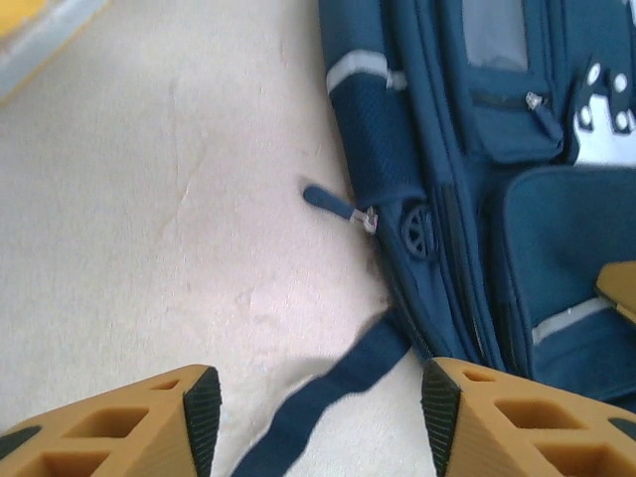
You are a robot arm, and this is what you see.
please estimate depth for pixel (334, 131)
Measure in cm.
24.4

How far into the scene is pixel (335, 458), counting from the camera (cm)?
20.3

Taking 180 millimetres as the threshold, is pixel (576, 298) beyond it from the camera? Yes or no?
Yes.

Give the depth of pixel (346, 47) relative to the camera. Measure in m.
0.210

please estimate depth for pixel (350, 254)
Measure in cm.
23.2

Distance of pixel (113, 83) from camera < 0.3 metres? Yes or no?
Yes.

